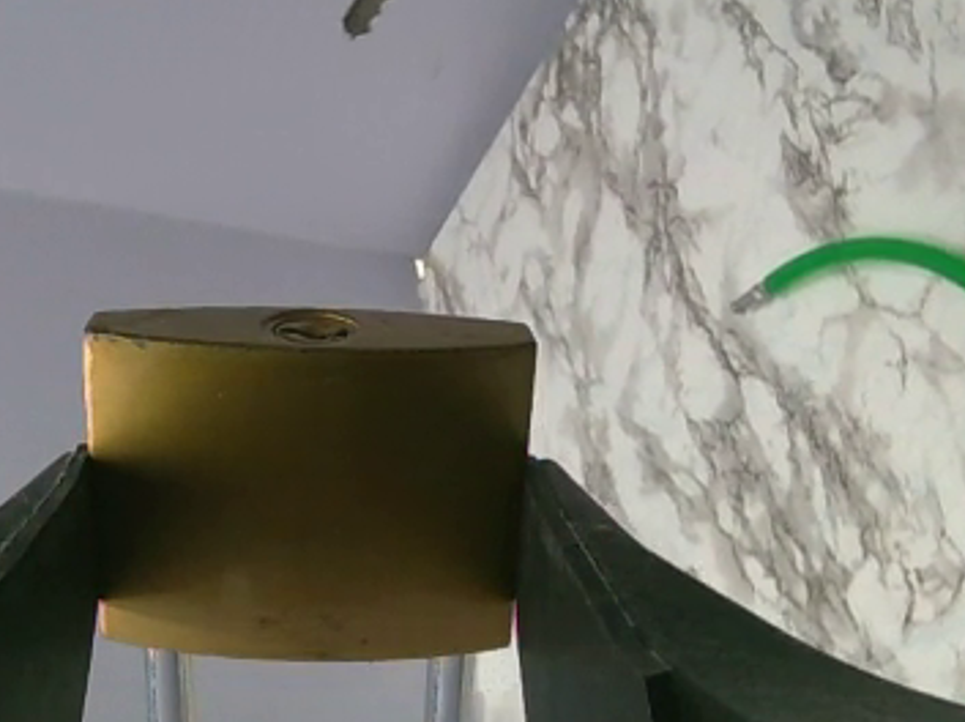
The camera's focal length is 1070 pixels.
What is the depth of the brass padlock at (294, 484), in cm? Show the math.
Real size: about 5.4 cm
Edges: (96, 480), (520, 489)
Size in the image = sqrt((520 - 96)^2 + (489 - 480)^2) = 424 px
Distance from the camera = focal length * real size / size in the image = 1070 * 5.4 / 424 = 13.6 cm
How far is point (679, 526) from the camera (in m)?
0.68
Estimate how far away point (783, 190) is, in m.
0.62
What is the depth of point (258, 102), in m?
1.00
